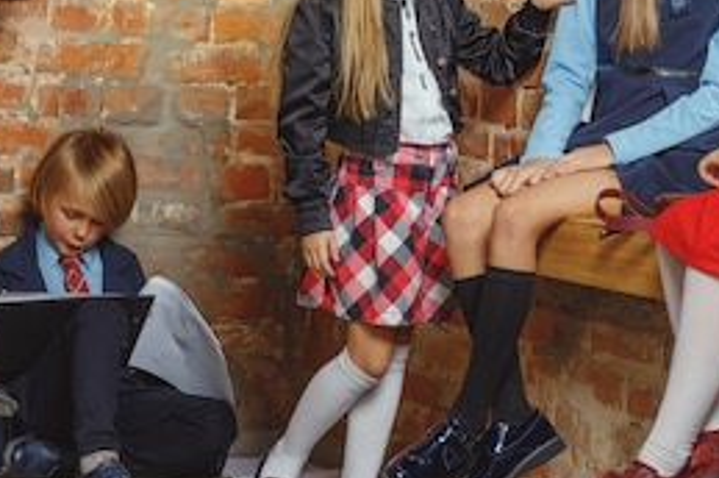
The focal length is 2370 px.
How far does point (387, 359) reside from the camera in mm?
4748

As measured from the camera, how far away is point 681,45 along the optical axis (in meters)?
4.38

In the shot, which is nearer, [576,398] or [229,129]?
[576,398]

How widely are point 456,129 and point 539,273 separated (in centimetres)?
41

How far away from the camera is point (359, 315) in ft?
15.4

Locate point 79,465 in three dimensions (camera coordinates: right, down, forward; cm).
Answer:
(-62, 50, 520)

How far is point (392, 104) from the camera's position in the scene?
15.3 feet

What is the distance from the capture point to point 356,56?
4.62 m

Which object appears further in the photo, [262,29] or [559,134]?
[262,29]

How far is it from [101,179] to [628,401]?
4.43 ft

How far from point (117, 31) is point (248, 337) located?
821 millimetres

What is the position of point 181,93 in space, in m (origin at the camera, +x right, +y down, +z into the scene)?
(-0.43, -0.35, 5.68)

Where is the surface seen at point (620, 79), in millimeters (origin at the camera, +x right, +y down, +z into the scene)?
(490, -301, 4488)

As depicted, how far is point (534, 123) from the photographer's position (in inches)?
187

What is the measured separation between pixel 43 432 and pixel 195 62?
99 centimetres

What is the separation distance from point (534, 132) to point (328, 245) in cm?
46

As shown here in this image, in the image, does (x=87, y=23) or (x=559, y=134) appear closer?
(x=559, y=134)

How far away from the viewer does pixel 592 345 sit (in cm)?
477

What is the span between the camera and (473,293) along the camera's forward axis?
437 cm

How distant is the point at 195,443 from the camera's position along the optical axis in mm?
5329

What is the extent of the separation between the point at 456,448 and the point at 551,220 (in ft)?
1.49
